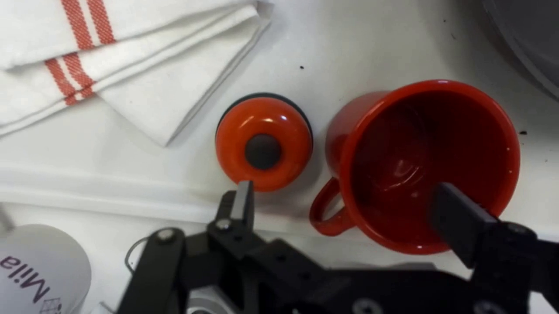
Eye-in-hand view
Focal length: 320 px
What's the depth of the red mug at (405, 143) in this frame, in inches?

9.4

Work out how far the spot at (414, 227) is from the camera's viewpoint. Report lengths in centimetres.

18.9

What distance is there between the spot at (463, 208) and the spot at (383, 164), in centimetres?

10.8

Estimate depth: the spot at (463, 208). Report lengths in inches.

5.3

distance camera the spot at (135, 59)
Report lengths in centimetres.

21.5

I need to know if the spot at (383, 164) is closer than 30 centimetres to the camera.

yes

